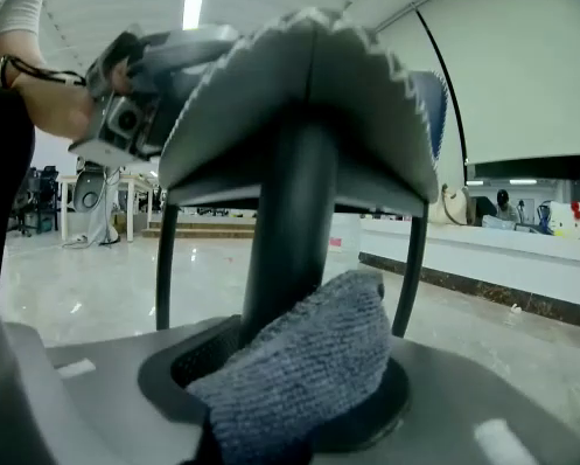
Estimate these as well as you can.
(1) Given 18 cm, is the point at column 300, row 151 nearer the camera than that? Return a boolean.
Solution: true
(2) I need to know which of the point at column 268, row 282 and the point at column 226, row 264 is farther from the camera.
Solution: The more distant is the point at column 226, row 264.
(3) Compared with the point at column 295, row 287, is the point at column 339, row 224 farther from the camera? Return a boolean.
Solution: true
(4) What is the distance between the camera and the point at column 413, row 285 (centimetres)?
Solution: Approximately 26.8 cm.
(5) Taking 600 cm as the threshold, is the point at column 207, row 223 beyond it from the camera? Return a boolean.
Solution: false
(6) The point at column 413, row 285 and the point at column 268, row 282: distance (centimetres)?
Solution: Around 30.5 cm, point to point.
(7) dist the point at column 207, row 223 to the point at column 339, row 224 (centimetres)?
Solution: About 215.4 cm, straight-line.
